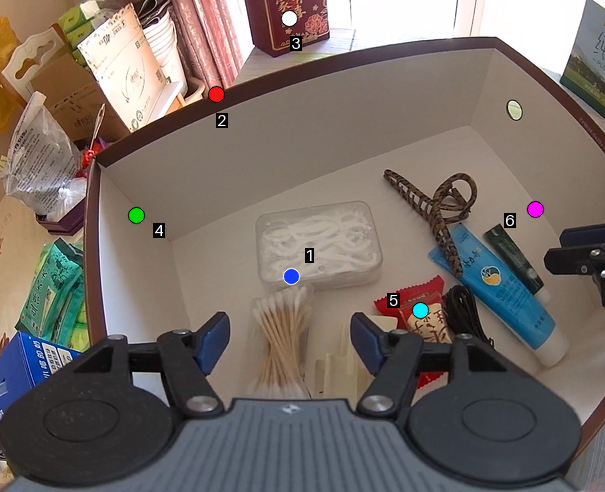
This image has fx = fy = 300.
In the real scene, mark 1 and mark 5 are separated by 89 millimetres, point to point.
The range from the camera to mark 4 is 190 millimetres.
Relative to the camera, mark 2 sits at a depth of 158 millimetres.
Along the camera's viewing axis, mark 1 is 200 millimetres out.
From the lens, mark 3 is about 323 millimetres away.
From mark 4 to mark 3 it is 335 millimetres.
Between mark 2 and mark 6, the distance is 294 millimetres.
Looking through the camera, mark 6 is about 227 millimetres away.
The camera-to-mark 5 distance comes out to 178 millimetres.
